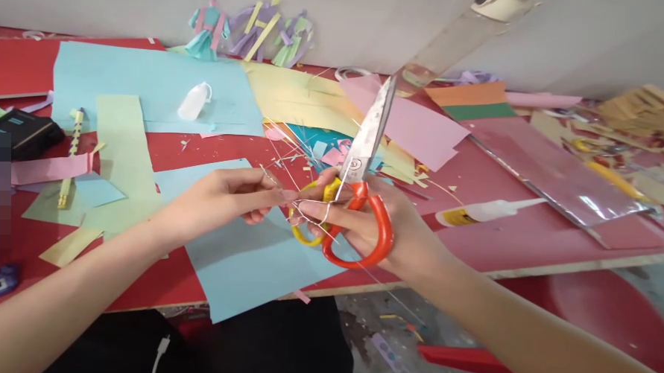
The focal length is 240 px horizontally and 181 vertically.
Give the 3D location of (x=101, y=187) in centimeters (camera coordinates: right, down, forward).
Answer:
(-23.3, 0.2, 18.4)

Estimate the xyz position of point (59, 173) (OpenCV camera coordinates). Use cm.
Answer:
(-27.0, -1.8, 16.0)

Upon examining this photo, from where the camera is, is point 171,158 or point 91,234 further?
point 171,158

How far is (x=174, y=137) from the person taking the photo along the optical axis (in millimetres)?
272

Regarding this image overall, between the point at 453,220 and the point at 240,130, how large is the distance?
327mm

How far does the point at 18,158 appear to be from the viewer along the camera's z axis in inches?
5.41

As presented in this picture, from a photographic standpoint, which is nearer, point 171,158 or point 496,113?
point 171,158

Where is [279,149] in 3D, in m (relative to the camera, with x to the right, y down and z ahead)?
(-0.071, -0.072, 0.357)

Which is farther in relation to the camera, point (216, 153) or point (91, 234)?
point (216, 153)

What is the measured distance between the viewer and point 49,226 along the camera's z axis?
0.14 meters

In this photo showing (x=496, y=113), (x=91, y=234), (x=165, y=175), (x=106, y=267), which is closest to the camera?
(x=106, y=267)

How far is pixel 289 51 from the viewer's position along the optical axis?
0.48 m

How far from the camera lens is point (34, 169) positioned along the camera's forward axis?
14.7 cm

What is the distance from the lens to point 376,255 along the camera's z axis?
21.7cm

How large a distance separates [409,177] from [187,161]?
344 millimetres

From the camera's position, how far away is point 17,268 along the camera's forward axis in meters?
0.12

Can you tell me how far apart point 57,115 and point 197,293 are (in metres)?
0.33

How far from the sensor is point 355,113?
48.8 cm

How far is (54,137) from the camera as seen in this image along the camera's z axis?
16.6 centimetres

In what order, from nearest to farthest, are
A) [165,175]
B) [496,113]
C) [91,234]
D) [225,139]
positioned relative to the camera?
[91,234] < [165,175] < [225,139] < [496,113]

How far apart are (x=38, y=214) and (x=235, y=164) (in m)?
0.23

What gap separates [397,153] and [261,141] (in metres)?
0.24

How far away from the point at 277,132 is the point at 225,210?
24.7 centimetres
